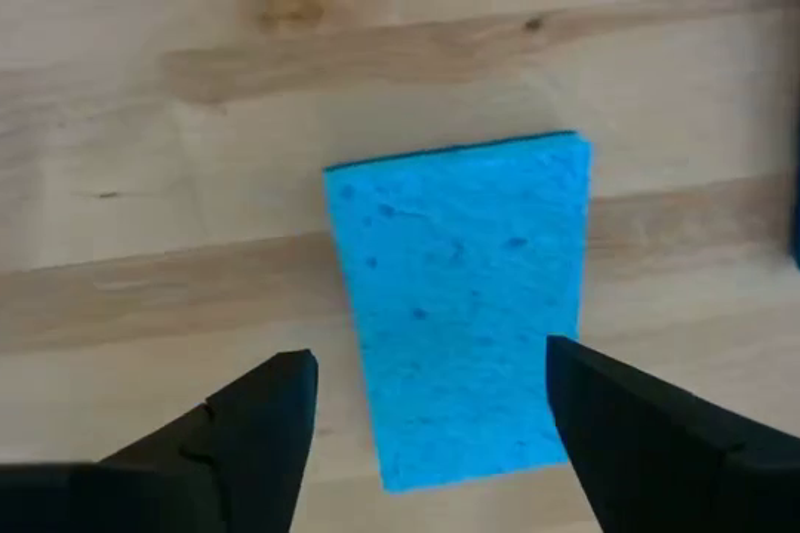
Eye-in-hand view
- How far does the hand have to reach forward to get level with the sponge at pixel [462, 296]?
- 0.018 m
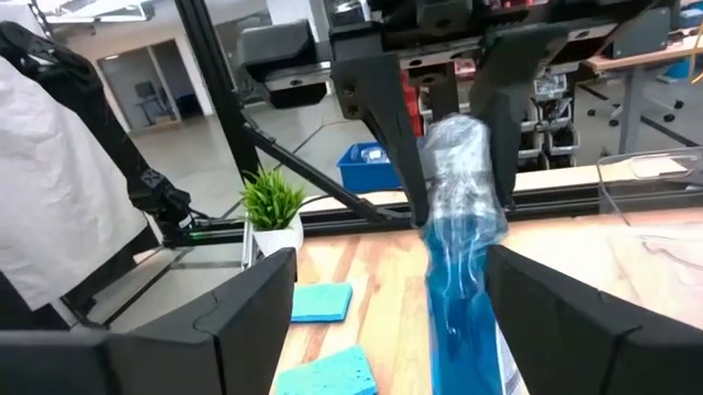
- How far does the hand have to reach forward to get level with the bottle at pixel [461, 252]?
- 0.030 m
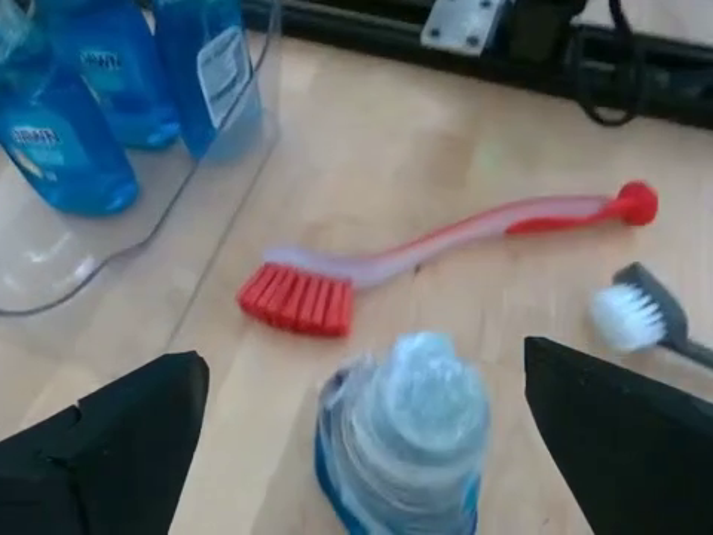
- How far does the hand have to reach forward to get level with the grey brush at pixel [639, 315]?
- 0.130 m
